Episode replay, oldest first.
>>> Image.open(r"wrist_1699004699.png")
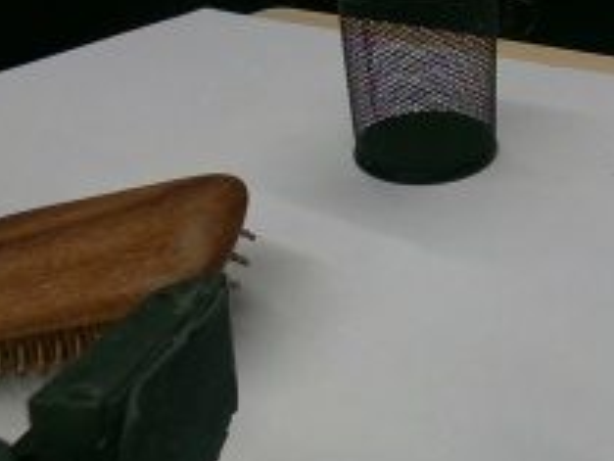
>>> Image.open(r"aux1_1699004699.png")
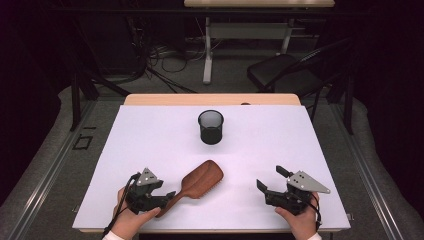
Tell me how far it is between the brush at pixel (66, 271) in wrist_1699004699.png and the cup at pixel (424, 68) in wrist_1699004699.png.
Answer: 0.180 m
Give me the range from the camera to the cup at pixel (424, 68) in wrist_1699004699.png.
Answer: 0.305 m
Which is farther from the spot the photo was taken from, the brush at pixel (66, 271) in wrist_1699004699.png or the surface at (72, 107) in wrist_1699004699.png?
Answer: the surface at (72, 107) in wrist_1699004699.png
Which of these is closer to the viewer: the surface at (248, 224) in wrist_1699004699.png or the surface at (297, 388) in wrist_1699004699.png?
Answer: the surface at (297, 388) in wrist_1699004699.png
